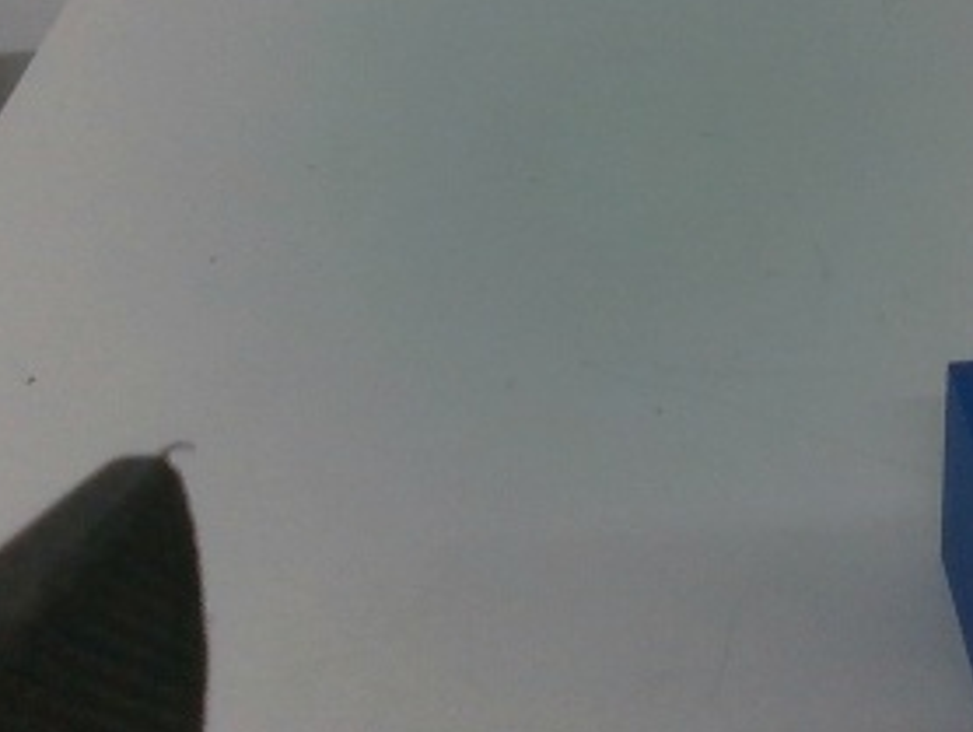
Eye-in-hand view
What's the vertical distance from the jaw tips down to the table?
Approx. 6.4in.
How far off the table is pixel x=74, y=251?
Approx. 0.0in.
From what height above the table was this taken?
Approx. 9.9in.
